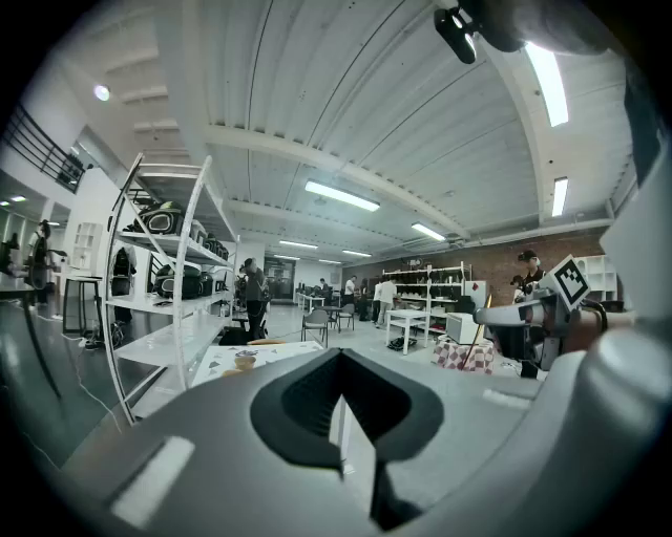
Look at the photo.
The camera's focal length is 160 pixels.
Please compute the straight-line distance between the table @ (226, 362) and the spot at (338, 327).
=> 3.6m
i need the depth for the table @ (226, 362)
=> 0.7m
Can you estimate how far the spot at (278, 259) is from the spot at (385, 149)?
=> 5.2m
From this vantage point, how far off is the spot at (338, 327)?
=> 4.1m
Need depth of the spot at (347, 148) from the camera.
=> 1.7m
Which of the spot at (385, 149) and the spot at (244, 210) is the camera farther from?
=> the spot at (244, 210)
